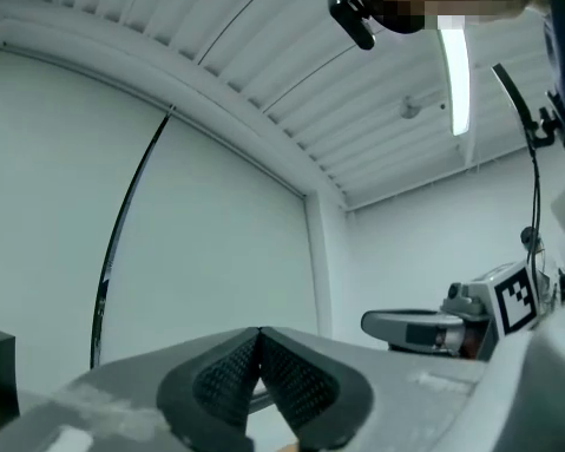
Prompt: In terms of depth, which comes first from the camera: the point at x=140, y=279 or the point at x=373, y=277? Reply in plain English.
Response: Closer: the point at x=140, y=279

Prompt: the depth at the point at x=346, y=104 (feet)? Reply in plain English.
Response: Roughly 4.7 feet.

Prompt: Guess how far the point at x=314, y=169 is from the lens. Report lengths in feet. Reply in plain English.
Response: Estimated at 6.4 feet.

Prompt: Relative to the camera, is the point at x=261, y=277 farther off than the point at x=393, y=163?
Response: No

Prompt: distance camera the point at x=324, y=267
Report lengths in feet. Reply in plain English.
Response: Roughly 5.6 feet from the viewpoint.

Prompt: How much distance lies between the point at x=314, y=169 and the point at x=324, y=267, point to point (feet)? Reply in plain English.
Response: Estimated: 3.4 feet.

